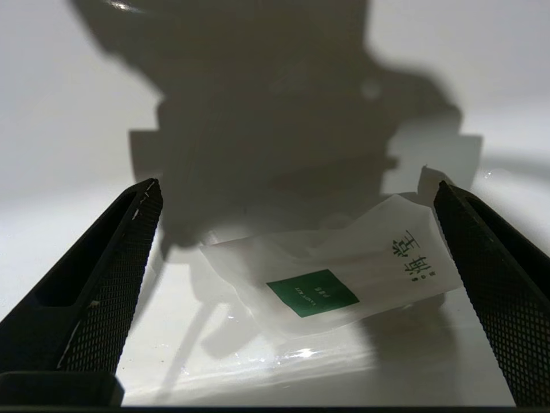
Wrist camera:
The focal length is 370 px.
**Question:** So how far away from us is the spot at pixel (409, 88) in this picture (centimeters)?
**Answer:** 13.7 centimeters.

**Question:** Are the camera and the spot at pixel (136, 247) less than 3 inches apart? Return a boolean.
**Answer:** False

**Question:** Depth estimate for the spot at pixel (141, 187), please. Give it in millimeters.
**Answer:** 111 millimeters.

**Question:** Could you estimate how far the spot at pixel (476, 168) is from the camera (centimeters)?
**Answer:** 14.8 centimeters.

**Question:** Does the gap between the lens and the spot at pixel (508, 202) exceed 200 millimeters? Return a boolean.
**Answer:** False

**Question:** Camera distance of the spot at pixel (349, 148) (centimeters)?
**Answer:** 14.6 centimeters.

